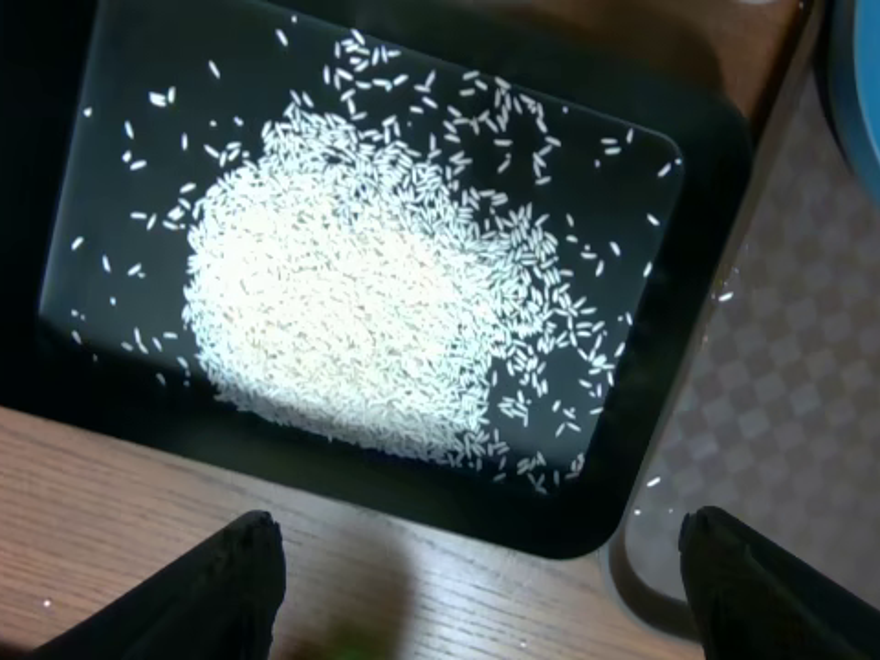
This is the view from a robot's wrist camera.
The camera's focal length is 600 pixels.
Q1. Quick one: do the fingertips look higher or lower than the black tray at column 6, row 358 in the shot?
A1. lower

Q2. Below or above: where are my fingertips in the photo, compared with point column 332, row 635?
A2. above

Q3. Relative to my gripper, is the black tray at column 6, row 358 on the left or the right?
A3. left

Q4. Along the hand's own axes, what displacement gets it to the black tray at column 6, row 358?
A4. left 192 mm, then down 44 mm, then forward 140 mm

